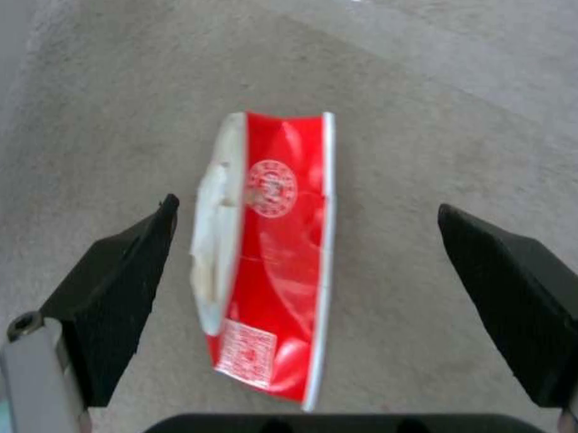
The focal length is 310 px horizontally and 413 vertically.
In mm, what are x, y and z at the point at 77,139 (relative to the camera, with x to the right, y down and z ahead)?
(-194, -53, 278)

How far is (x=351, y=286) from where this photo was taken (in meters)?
0.229

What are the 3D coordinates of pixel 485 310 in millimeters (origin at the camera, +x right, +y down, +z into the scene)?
(63, 23, 98)

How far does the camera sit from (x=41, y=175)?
27.0 cm

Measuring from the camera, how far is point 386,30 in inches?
11.46

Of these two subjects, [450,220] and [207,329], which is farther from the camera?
[207,329]

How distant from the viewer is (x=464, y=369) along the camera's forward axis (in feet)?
0.685

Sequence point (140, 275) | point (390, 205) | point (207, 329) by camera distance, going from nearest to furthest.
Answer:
point (140, 275), point (207, 329), point (390, 205)

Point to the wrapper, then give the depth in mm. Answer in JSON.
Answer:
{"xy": [273, 257], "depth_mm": 215}

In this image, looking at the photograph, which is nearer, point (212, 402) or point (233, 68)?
point (212, 402)

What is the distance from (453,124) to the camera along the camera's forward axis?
0.260 meters

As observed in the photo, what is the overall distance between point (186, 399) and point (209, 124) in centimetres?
17.0

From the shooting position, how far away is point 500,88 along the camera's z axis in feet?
0.875

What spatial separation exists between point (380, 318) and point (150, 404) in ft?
0.558

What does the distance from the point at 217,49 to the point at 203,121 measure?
0.201 feet

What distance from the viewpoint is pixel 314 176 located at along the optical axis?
23.3 cm

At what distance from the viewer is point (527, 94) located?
264 millimetres

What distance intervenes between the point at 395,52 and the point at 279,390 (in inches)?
9.42
